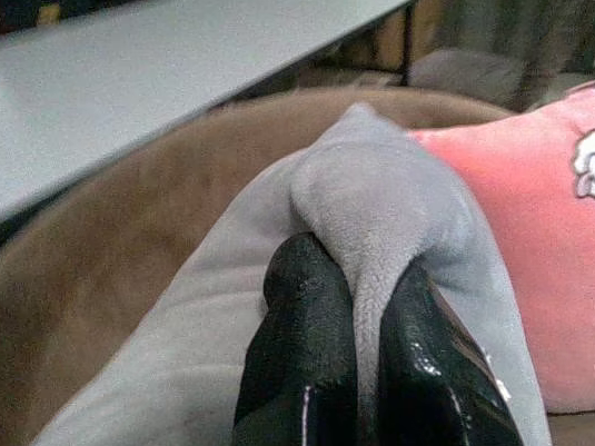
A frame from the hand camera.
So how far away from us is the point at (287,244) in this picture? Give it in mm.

79 mm

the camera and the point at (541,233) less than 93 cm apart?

yes

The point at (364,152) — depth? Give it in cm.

9.3 cm

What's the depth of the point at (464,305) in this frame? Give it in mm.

103 mm

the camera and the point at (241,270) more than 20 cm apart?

no

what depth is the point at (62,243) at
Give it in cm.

37.2 cm

